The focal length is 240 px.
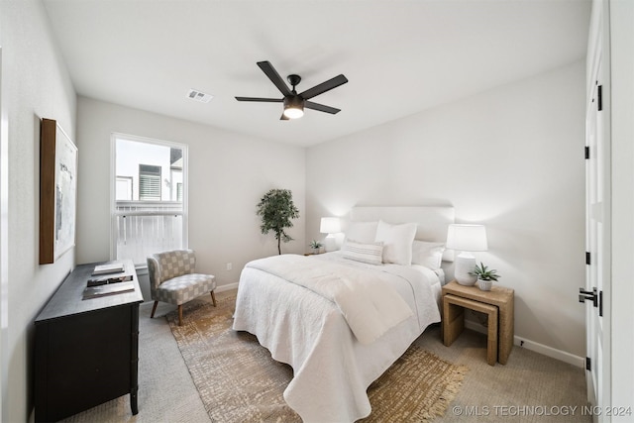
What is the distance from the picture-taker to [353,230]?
352 cm

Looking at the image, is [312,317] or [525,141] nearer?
[312,317]

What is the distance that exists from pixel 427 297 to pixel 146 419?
2.43 meters

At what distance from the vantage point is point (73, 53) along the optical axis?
2.08m

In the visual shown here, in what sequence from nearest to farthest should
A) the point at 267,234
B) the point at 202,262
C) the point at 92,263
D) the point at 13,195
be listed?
the point at 13,195
the point at 92,263
the point at 202,262
the point at 267,234

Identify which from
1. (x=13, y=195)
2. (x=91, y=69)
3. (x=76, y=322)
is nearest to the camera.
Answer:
(x=13, y=195)

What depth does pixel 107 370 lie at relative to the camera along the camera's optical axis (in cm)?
155

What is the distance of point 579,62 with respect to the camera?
2.12 meters

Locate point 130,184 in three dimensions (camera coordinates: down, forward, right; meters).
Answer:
(-0.36, 3.28, -2.55)

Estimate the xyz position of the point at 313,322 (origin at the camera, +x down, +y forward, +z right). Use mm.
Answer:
(790, 1714, -25)

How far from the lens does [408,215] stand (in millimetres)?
3271

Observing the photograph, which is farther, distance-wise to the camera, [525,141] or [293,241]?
[293,241]

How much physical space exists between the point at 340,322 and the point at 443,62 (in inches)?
93.5

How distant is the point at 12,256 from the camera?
3.69ft

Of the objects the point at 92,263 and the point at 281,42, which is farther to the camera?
the point at 92,263

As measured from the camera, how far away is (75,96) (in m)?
2.77

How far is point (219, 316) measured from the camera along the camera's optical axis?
3016mm

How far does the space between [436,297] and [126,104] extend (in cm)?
440

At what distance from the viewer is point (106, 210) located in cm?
303

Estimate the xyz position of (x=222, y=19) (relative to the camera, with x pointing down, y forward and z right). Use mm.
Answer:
(-1353, 1694, -666)

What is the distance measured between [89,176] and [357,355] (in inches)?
141

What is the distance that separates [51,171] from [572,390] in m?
3.98

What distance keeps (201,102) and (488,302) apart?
12.4 feet
